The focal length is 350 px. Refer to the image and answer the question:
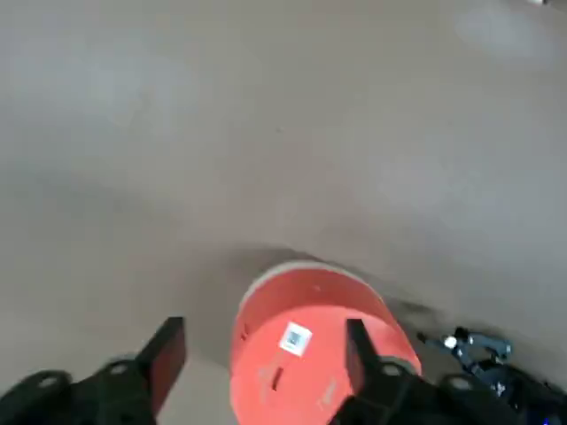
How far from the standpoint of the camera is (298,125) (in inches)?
17.91

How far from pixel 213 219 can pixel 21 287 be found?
28.8 cm

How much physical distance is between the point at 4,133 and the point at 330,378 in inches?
19.60

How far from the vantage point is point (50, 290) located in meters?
0.480

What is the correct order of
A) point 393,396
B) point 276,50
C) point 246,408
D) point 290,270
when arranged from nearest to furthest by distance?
point 393,396
point 246,408
point 290,270
point 276,50

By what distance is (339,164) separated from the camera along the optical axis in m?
0.465

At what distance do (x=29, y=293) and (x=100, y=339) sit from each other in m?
0.117

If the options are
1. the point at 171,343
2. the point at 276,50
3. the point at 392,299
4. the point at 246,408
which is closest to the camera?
the point at 171,343

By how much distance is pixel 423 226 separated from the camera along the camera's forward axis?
0.483 m

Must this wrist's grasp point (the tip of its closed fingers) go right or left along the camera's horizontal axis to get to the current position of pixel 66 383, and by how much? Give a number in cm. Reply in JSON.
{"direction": "left", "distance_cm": 5.6}

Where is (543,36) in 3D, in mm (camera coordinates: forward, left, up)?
(447, -338, 237)

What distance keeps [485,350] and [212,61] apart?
1.852 feet

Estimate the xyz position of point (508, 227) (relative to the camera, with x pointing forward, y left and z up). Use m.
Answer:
(0.487, -0.319, -0.015)

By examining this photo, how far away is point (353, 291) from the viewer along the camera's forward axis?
0.349m

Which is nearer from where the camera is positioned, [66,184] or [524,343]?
[66,184]

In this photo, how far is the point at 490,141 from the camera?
467 mm

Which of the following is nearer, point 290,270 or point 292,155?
point 290,270

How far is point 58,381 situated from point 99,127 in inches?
16.75

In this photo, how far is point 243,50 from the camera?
437mm

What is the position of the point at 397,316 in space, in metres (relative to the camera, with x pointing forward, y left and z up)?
(0.504, -0.165, -0.146)

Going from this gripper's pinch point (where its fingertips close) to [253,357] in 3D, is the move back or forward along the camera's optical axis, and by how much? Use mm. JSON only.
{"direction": "forward", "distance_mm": 155}

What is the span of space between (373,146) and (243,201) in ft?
0.626

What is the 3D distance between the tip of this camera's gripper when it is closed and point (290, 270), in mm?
245

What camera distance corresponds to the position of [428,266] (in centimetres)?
49.3

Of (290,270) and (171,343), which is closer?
(171,343)

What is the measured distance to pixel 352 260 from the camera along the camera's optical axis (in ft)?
1.601

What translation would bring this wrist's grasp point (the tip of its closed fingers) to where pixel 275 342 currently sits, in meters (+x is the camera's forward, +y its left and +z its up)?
(0.153, 0.001, -0.062)
